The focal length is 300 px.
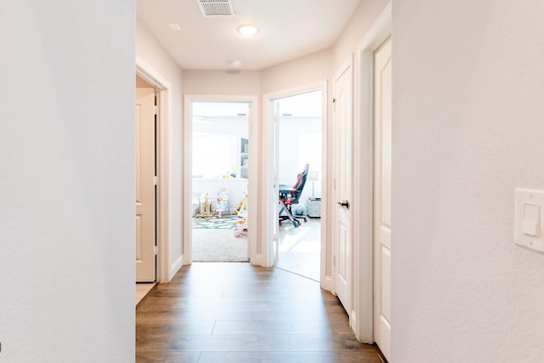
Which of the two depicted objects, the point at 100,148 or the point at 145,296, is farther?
the point at 145,296

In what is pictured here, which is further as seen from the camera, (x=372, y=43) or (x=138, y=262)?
(x=138, y=262)

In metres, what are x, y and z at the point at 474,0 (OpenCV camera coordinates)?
(0.51, -0.45, 0.76)

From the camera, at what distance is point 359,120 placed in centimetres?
221

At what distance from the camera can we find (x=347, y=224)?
8.36 feet

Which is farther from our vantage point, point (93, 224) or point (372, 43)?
point (372, 43)

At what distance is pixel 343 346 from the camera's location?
214 cm

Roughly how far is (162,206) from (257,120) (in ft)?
5.03

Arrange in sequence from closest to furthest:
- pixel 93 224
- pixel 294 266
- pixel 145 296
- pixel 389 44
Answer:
pixel 93 224 < pixel 389 44 < pixel 145 296 < pixel 294 266

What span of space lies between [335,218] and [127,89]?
2.28m

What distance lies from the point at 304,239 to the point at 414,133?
434 cm

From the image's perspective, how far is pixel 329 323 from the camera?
2.45m

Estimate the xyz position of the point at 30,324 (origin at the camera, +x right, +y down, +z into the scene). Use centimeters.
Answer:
(-51, 30, 64)

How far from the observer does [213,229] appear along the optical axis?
5.90m

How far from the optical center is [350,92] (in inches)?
93.6

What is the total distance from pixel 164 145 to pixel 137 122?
0.37 m

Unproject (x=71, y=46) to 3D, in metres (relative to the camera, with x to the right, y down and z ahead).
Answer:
(-0.51, -0.34, 0.76)

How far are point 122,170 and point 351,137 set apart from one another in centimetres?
176

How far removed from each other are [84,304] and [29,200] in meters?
0.37

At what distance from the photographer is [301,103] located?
6.37 metres

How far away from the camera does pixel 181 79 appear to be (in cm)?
375

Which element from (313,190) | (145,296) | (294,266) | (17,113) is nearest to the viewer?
(17,113)

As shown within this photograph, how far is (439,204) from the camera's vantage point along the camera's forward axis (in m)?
0.93
